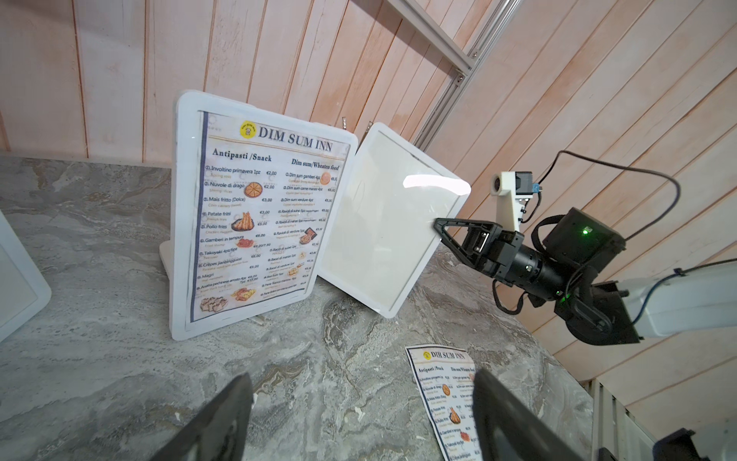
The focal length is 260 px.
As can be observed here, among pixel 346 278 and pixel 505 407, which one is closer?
pixel 505 407

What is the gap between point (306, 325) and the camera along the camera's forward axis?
1.115 feet

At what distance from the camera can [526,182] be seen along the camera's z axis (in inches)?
13.68

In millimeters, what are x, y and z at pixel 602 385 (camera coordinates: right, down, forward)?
(562, 325, 600)

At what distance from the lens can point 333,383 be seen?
0.998 feet

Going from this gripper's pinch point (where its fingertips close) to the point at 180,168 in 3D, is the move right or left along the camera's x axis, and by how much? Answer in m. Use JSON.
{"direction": "left", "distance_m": 0.130}

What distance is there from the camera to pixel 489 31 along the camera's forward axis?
679mm

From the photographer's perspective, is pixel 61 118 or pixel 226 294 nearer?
pixel 226 294

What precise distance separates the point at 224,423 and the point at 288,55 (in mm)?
537

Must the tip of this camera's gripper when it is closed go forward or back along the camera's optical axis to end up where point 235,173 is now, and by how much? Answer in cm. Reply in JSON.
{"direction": "forward", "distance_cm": 11.6}

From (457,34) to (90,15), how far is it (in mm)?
706

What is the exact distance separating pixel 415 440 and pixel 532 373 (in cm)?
33.6

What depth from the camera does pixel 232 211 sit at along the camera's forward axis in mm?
226

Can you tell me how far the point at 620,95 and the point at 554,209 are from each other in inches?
9.82

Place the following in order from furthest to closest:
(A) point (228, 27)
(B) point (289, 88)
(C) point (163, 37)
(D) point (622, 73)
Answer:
(D) point (622, 73), (B) point (289, 88), (A) point (228, 27), (C) point (163, 37)

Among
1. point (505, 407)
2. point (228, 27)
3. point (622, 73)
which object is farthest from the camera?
point (622, 73)

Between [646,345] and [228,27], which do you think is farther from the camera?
[646,345]

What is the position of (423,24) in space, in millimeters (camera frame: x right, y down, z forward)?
(129, -415, 539)

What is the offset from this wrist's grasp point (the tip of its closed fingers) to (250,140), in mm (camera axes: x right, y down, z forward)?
(-90, -122, 111)

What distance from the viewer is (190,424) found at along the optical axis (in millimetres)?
70

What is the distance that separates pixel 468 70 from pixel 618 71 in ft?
1.050

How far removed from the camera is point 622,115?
55.2 centimetres

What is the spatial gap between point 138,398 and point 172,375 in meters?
0.027

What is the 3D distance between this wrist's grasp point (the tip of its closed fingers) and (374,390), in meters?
0.261

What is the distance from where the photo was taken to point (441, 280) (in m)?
0.580

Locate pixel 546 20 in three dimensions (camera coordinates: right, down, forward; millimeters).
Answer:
(446, -487, 623)

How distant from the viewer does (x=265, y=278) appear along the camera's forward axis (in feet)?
0.971
